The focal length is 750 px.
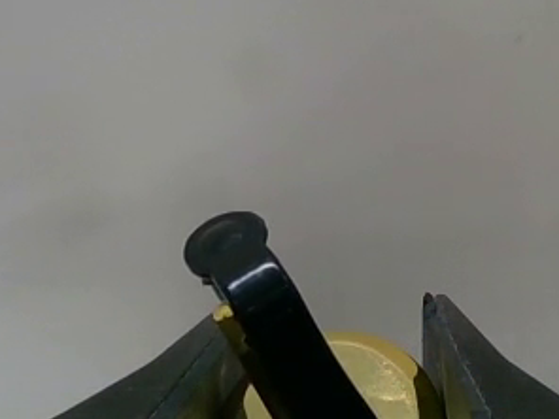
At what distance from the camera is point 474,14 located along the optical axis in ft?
1.03

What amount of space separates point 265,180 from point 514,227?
0.456 feet

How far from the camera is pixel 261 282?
10.0cm

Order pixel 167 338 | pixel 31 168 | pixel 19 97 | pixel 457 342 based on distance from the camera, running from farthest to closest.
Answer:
pixel 167 338 > pixel 31 168 > pixel 19 97 > pixel 457 342

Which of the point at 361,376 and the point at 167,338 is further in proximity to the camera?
the point at 167,338

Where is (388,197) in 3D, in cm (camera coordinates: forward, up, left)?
(39.8, 0.7, -5.9)

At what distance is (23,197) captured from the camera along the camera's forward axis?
432 millimetres

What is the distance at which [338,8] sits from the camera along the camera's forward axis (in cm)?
32.2

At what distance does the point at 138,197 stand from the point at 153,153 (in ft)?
0.12

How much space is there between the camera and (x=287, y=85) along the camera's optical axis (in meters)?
0.35

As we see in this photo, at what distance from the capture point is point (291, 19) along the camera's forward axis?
329mm

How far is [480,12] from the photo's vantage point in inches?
12.34

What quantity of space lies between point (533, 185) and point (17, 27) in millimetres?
260

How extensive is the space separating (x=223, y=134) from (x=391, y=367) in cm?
26.9

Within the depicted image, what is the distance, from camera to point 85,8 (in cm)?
33.9

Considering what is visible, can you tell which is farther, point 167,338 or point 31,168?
point 167,338

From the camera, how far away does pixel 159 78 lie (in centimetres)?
36.0

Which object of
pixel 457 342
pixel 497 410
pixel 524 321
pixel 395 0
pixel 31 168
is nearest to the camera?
pixel 497 410

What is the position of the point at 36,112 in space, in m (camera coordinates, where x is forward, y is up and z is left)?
(0.386, 0.048, 0.119)

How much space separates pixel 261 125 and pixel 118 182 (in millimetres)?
92

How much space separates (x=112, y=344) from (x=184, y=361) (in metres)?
0.44

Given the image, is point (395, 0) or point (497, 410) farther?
point (395, 0)

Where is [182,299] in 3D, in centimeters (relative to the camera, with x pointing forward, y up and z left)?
(48.2, -5.7, 6.0)
